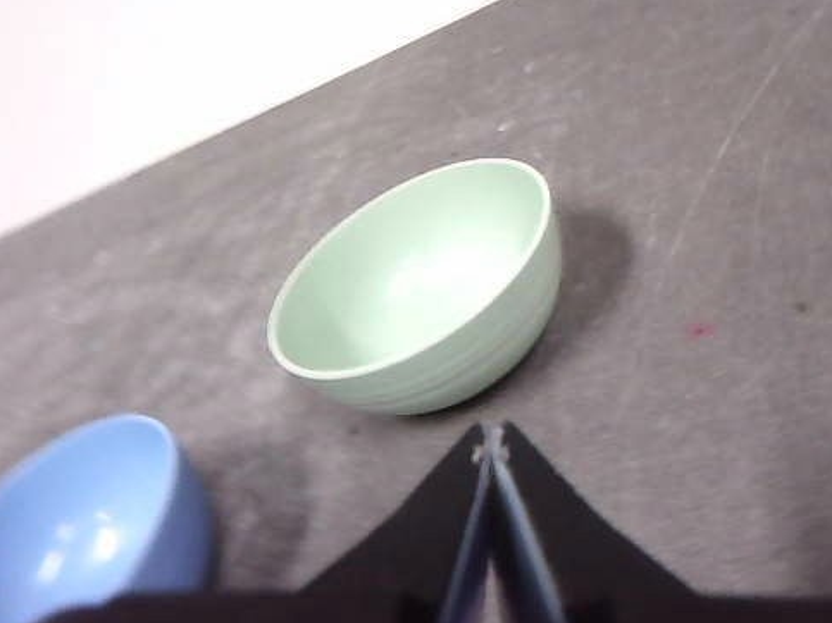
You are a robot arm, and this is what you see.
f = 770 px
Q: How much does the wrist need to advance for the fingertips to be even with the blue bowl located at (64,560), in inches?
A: 6.7 in
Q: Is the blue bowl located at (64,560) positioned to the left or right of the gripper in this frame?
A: Left
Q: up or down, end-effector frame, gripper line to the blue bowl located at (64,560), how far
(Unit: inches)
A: 6.6 in down
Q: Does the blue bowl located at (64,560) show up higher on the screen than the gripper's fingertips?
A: No
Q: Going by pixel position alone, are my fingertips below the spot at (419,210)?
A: Yes
